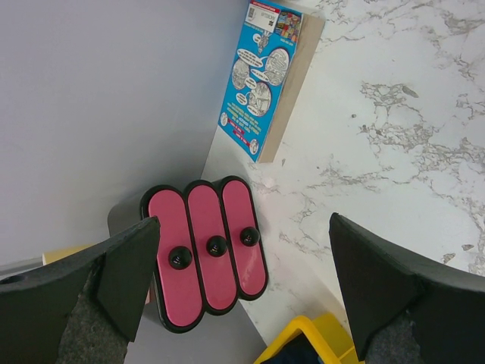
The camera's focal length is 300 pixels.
Left or right: which way must the jaws travel to line up with the blue booklet at pixel 268,39? right
What depth would a depth sensor at the camera report for the blue booklet at pixel 268,39? 38.8 centimetres
